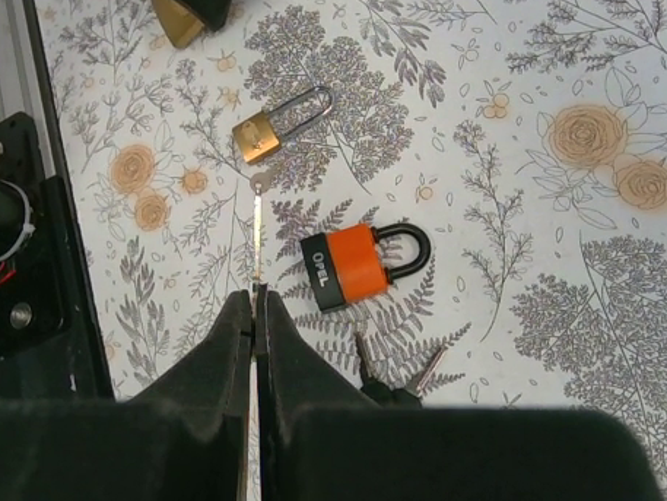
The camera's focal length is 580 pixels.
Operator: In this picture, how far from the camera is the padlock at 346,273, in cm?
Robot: 33.0 cm or so.
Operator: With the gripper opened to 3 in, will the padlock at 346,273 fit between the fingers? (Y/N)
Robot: Y.
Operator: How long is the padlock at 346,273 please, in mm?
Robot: 72 mm, roughly.
